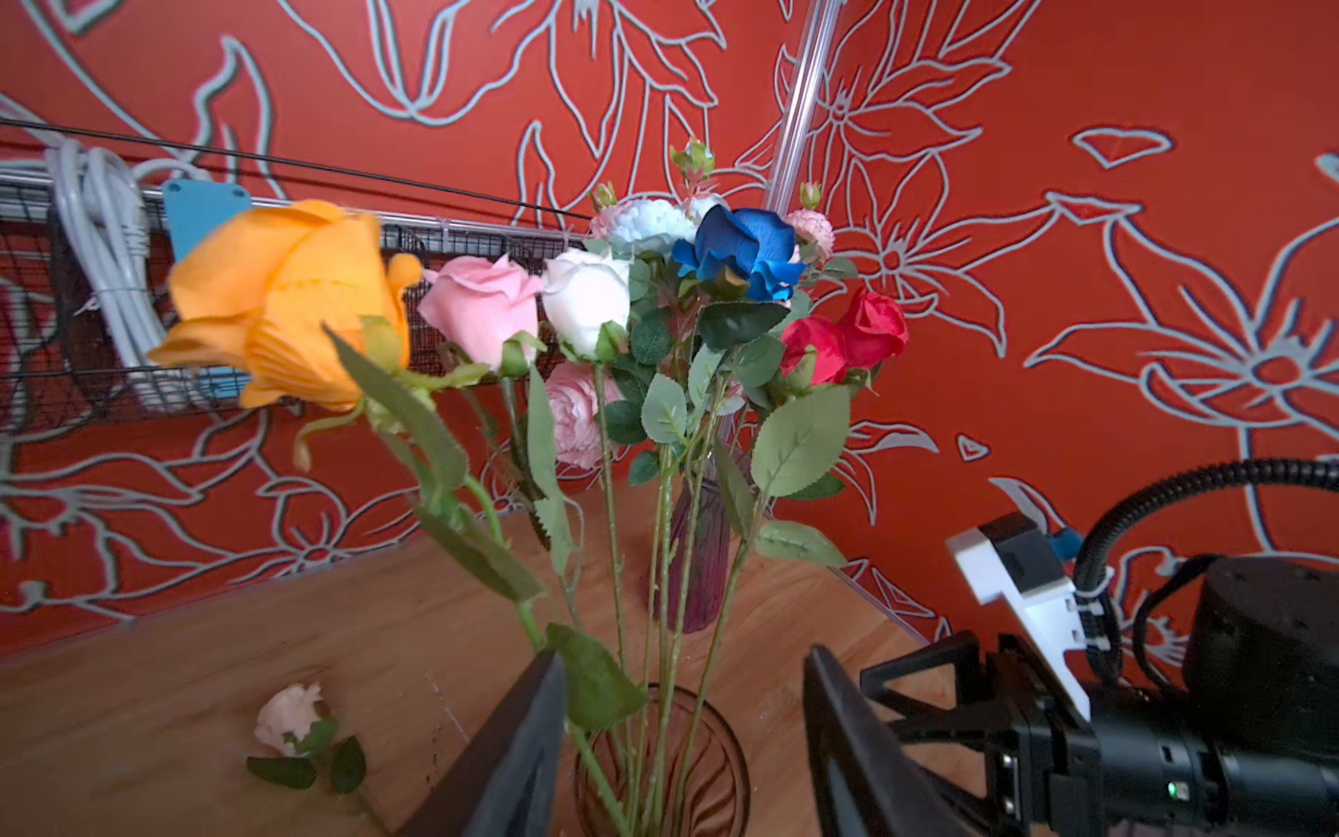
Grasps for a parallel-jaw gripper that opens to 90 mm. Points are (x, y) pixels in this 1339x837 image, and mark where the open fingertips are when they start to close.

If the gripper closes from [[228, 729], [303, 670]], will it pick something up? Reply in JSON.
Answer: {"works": false, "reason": "misses"}

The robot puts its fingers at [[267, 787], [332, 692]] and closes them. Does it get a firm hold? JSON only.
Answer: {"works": true}

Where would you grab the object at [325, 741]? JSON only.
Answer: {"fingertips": [[250, 783], [343, 702]]}

